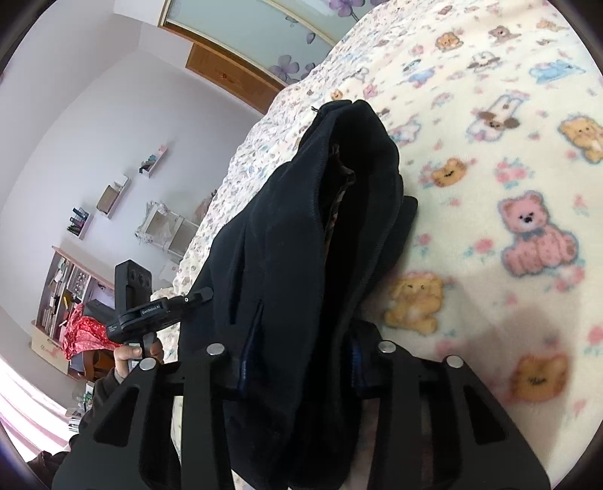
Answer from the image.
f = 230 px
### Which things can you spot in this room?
I can see a dark cloth, a bed with a patterned cover, black grippers, a hand, wall shelves, a desk area with shelving and something bright red.

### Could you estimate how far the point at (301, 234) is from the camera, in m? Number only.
0.09

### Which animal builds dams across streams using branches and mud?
The beaver

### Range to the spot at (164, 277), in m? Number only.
2.15

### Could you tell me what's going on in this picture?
A gripper is holding up a piece of dark fabric over a bed with a teddy bear patterned cover, while a hand holding another device reaches in from the left.

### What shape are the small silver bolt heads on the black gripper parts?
Round

